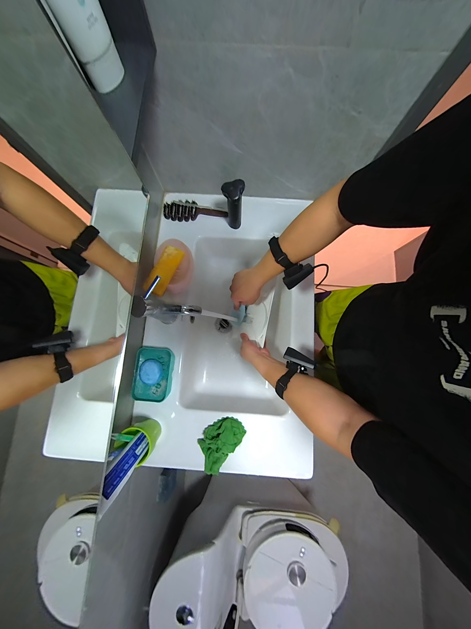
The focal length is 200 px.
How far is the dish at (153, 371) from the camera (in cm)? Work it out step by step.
Edges: (152, 346), (152, 402)
Actual span ≈ 14.9 cm
Span in the image = 402 - 346 = 56 px
Distance from the camera = focal length · actual span / span in the image = 200 · 14.9 / 56 = 53.2 cm
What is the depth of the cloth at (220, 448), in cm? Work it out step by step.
Edges: (241, 423), (204, 472)
Actual span ≈ 15.9 cm
Span in the image = √((241 - 204)² + (472 - 423)²) = 61 px
Distance from the camera = focal length · actual span / span in the image = 200 · 15.9 / 61 = 52.1 cm
